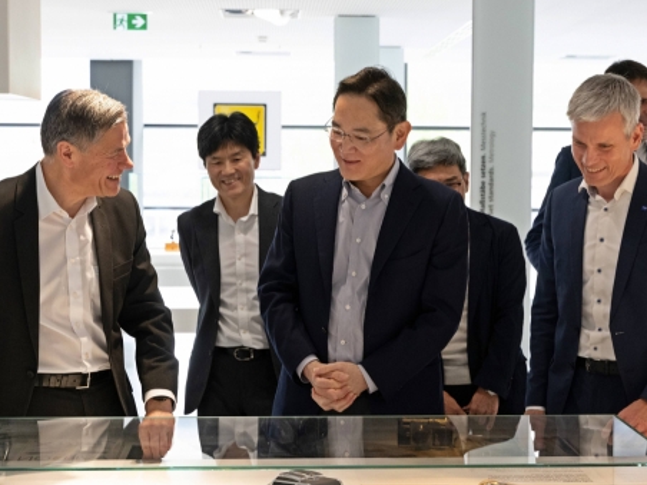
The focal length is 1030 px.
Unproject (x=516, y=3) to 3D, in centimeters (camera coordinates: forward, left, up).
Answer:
(916, -172, 214)

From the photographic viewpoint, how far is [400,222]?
10.4 ft

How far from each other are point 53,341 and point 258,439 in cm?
108

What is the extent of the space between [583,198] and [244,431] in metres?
1.62

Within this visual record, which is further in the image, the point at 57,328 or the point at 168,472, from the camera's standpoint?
the point at 57,328

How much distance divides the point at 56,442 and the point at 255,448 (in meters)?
0.43

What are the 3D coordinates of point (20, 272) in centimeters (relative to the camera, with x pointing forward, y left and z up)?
(309, 90, -9)

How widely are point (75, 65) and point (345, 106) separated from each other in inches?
618

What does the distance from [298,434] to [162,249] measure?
10.8m

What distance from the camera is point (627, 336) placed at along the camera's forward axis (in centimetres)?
323

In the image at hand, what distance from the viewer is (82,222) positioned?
3202 millimetres

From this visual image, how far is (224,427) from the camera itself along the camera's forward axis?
2367 mm

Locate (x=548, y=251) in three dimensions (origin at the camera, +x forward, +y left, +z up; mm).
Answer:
(3633, -800, -30)

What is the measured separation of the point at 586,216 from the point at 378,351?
876 millimetres

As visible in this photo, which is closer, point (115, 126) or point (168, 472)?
point (168, 472)

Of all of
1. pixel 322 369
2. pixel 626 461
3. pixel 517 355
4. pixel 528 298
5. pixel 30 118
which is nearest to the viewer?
pixel 626 461

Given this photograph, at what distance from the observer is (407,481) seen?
2290 millimetres

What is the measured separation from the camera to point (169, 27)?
13460 millimetres

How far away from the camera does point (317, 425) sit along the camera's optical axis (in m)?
2.39

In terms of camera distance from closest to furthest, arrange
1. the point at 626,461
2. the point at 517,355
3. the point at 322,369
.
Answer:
1. the point at 626,461
2. the point at 322,369
3. the point at 517,355

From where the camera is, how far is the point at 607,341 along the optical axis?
10.9 ft

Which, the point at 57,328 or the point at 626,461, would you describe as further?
the point at 57,328

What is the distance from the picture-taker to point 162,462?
6.96 feet
